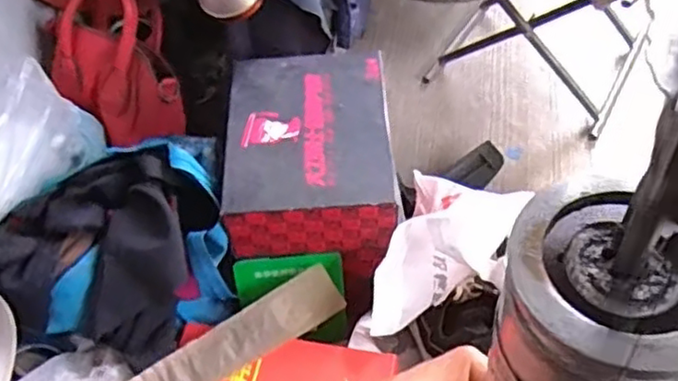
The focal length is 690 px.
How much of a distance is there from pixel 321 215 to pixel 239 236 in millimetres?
87

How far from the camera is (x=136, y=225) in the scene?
652mm

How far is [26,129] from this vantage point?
0.699 metres

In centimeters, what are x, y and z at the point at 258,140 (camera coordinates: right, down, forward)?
(-8.0, -5.0, 68.7)

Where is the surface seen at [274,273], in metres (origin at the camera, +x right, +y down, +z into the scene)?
(-0.066, 0.086, 0.713)

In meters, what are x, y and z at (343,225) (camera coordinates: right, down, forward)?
(0.004, 0.032, 0.648)

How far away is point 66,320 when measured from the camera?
640 mm

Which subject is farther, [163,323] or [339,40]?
[339,40]

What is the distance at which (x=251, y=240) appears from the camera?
0.671 metres

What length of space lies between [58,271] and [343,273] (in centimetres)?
27.8

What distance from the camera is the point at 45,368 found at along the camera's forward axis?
620mm

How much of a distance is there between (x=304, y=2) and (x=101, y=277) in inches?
14.32

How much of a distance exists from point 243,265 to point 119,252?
0.124 meters

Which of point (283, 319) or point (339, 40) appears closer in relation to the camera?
point (283, 319)

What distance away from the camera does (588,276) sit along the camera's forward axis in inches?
6.79

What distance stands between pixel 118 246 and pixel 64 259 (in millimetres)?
52

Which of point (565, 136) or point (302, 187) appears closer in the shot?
point (302, 187)

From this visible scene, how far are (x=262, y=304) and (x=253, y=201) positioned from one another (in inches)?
4.21

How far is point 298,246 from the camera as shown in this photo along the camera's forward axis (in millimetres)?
684

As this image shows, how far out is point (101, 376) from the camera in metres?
0.624

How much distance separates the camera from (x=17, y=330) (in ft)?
2.046
